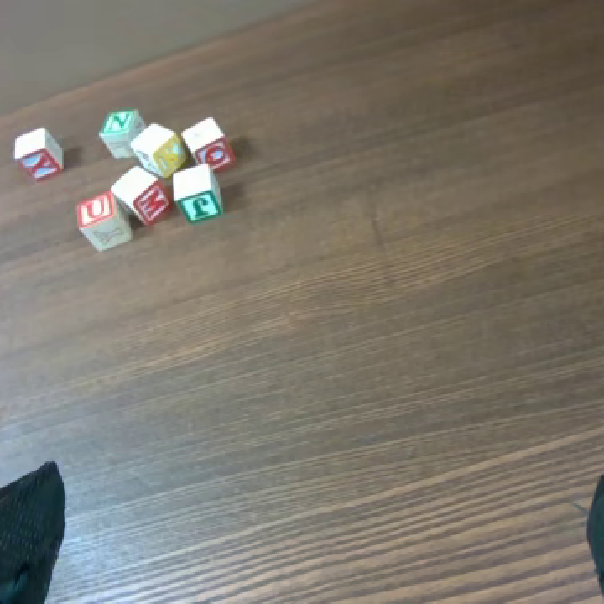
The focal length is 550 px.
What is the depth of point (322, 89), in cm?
50.1
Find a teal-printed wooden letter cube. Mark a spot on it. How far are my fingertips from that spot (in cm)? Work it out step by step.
Where the fingertips would meet: at (325, 500), depth: about 9.5 cm
Teal-printed wooden letter cube: at (195, 185), depth: about 42.5 cm
Forward = object depth - fingertip depth = 42.5 - 9.5 = 33.0 cm
Right of the fingertips: about -10.2 cm
Down from the fingertips: about -12.5 cm
Distance = sqrt(forward^2 + right^2 + down^2) = sqrt(33.0^2 + (-10.2)^2 + (-12.5)^2) = 36.7 cm
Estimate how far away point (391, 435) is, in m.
0.316
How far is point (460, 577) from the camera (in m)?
0.271
